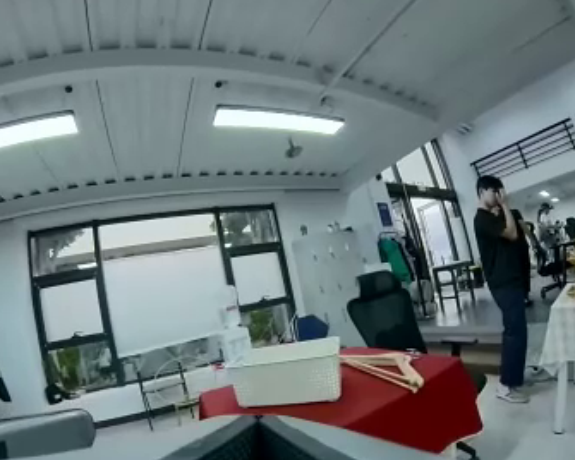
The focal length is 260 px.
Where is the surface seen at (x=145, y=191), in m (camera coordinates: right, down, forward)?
(-1.786, -0.550, 3.064)

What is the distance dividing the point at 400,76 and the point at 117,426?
15.770 feet

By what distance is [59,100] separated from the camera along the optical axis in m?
1.56

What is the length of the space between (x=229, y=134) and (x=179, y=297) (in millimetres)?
2133

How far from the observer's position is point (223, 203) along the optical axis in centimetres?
380.5

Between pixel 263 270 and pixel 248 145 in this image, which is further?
pixel 263 270

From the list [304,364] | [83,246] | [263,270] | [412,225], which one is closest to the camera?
[304,364]

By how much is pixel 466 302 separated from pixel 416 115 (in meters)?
3.41

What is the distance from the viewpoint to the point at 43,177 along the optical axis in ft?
7.38

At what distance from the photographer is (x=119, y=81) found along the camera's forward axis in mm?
1684

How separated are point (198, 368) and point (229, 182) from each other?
257.1 cm

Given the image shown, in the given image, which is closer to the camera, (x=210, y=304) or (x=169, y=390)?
(x=169, y=390)

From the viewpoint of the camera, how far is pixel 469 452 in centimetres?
101.3

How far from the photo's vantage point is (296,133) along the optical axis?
10.066 ft

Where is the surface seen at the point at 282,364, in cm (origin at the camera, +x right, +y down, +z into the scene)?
(-0.9, 38.5, 67.9)

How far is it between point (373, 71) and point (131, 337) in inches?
156.13

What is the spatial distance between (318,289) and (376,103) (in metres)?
2.21

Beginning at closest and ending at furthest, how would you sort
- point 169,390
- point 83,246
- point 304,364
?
point 304,364 → point 169,390 → point 83,246

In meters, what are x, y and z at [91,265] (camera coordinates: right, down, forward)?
(-2.502, 0.354, 2.785)

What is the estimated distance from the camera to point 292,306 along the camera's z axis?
382.6cm

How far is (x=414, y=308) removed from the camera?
13.880 ft

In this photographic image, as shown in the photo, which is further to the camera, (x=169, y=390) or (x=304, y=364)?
(x=169, y=390)

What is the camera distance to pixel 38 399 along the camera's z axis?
1.79 m
